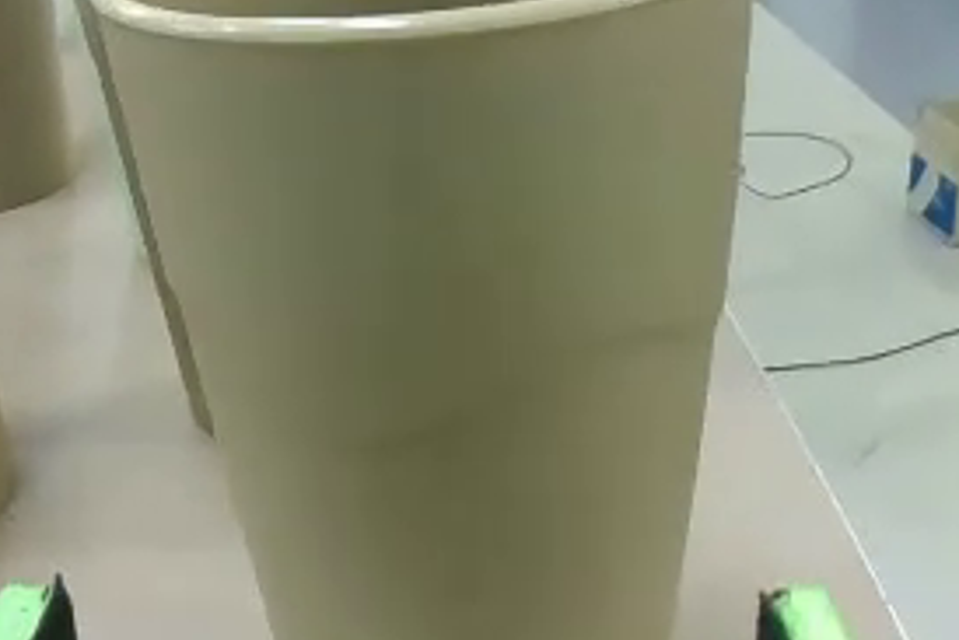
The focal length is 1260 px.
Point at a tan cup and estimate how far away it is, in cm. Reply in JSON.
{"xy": [432, 110], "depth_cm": 13.2}
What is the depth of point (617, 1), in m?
0.13
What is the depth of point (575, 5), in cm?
12.8
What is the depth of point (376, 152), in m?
0.14
